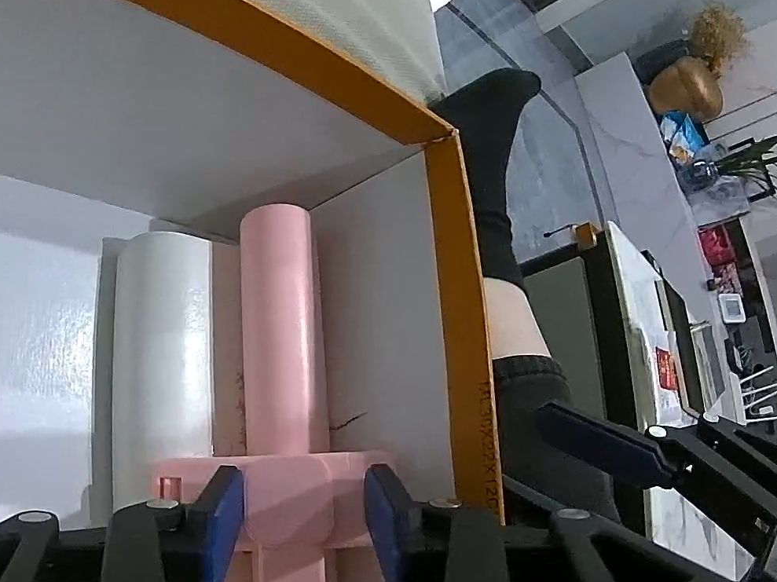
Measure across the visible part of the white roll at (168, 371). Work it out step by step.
True span ≈ 4.0 cm
Edge pixels: (112, 370), (231, 373)
Span in the image = √((231 − 112)² + (373 − 370)²) = 119 px
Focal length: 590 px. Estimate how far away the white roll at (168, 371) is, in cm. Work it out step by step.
Depth = focal length × true span ÷ span in the image = 590 × 4.0 ÷ 119 = 19.8 cm
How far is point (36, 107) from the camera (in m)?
0.144
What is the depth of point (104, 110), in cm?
15.0
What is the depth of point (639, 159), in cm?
202.2
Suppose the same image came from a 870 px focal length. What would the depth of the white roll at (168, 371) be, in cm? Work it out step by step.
Depth = focal length × true span ÷ span in the image = 870 × 4.0 ÷ 119 = 29.2 cm
